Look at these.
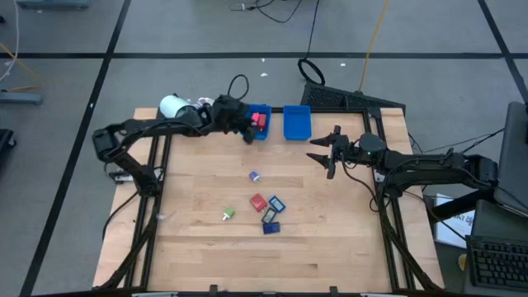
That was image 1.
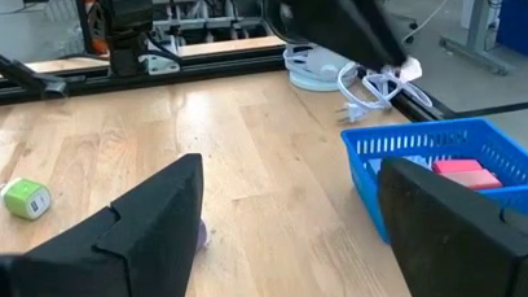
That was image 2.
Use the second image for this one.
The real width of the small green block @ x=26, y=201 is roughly 0.046 m.
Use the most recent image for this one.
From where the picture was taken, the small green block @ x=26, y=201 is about 0.394 m away.
